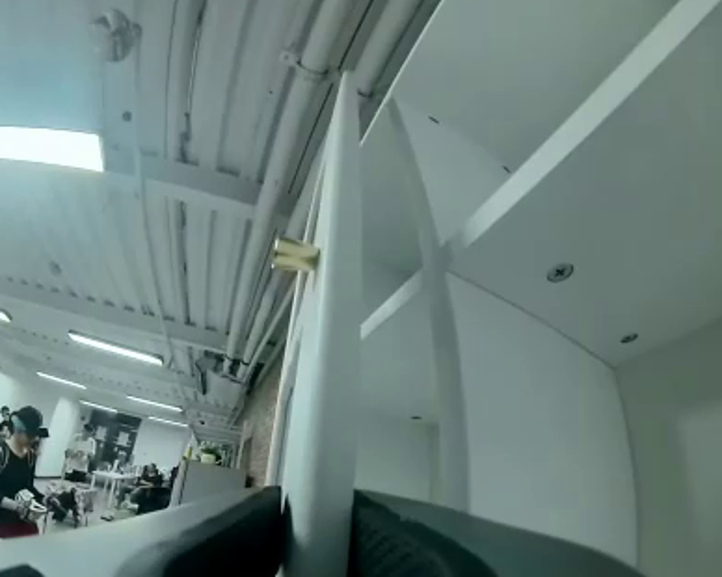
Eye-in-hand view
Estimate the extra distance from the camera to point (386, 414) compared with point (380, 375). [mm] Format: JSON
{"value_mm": 100}
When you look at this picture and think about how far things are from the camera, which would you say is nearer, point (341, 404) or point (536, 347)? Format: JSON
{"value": "point (341, 404)"}
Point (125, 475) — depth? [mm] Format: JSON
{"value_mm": 2748}
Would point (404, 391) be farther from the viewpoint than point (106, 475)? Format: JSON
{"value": false}
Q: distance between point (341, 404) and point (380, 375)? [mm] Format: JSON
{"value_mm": 184}
